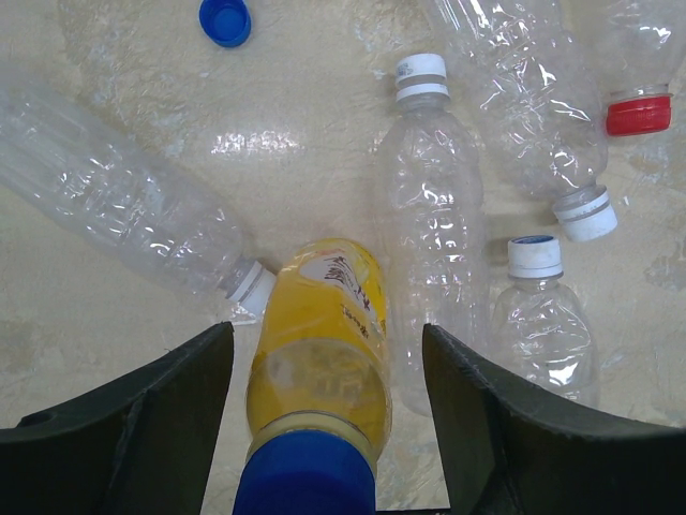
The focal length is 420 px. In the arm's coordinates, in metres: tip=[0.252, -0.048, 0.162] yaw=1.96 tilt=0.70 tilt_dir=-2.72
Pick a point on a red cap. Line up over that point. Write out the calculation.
Red cap: at (644, 115)
Where the gripper would land: (326, 329)
Gap right in the image ≈ 0.174 m
Gap up in the image ≈ 0.096 m
Image right, in the arm's axes = (cos(yaw), sin(yaw)) = (cos(1.96), sin(1.96)) = (-0.379, 0.925)
Image up, in the arm's axes = (-sin(yaw), cos(yaw)) = (-0.925, -0.379)
Move = gap right · image right + gap up · image up = 0.174 · (-0.379, 0.925) + 0.096 · (-0.925, -0.379) = (-0.155, 0.125) m
New position = tip + move = (0.252, -0.048) + (-0.155, 0.125) = (0.097, 0.077) m
Distance to move = √((-0.155)² + 0.125²) = 0.199 m
Lined up before the move (within 0.02 m)? 0.199 ≥ 0.02, so no
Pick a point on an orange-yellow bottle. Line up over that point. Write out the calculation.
Orange-yellow bottle: at (317, 401)
Where the gripper would land: (326, 329)
Gap right in the image ≈ 0.001 m
Gap up in the image ≈ -0.004 m
Image right, in the arm's axes = (cos(yaw), sin(yaw)) = (cos(1.96), sin(1.96)) = (-0.379, 0.925)
Image up, in the arm's axes = (-sin(yaw), cos(yaw)) = (-0.925, -0.379)
Move = gap right · image right + gap up · image up = 0.001 · (-0.379, 0.925) + (-0.004) · (-0.925, -0.379) = (0.003, 0.002) m
New position = tip + move = (0.252, -0.048) + (0.003, 0.002) = (0.255, -0.046) m
Distance to move = √(0.003² + 0.002²) = 0.004 m
Lined up before the move (within 0.02 m)? 0.004 < 0.02, so yes
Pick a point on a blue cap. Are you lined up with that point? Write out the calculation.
Blue cap: at (306, 472)
Where the gripper would land: (326, 329)
Gap right in the image ≈ 0.000 m
Gap up in the image ≈ -0.007 m
Image right, in the arm's axes = (cos(yaw), sin(yaw)) = (cos(1.96), sin(1.96)) = (-0.379, 0.925)
Image up, in the arm's axes = (-sin(yaw), cos(yaw)) = (-0.925, -0.379)
Move = gap right · image right + gap up · image up = 0.000 · (-0.379, 0.925) + (-0.007) · (-0.925, -0.379) = (0.006, 0.003) m
New position = tip + move = (0.252, -0.048) + (0.006, 0.003) = (0.258, -0.045) m
Distance to move = √(0.006² + 0.003²) = 0.007 m
Lined up (within 0.02 m)? 0.007 < 0.02, so yes
